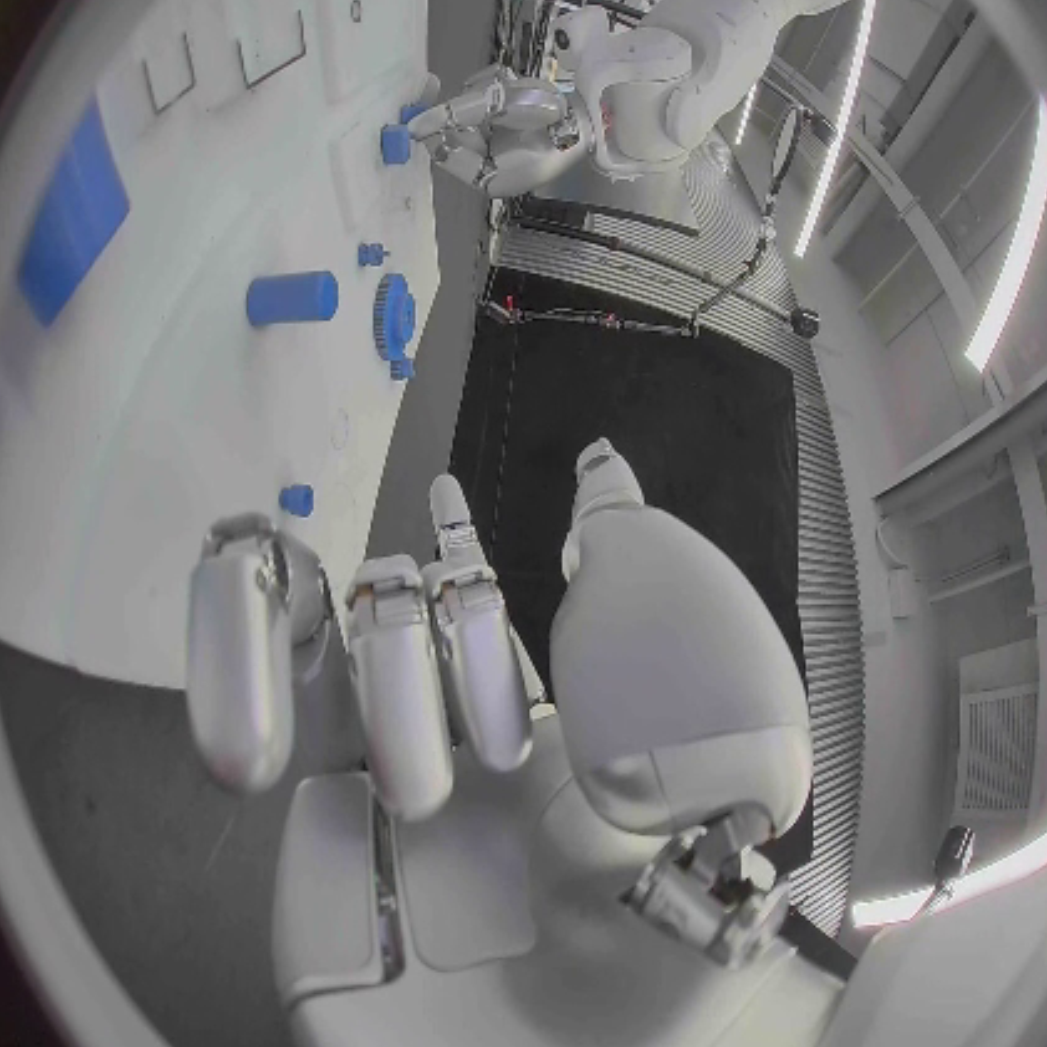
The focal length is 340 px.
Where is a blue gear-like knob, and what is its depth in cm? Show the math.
Location: (391, 319)
Edge pixels: (394, 274), (394, 379)
Apparent size = 379 − 274 = 105 px
True size ≈ 7.7 cm
Distance = focal length × true size / apparent size = 340 × 7.7 / 105 = 24.9 cm
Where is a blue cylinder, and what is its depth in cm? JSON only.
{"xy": [292, 299], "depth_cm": 9.3}
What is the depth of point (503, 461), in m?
1.082
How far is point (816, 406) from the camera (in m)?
1.535
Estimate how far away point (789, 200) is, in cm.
216.8
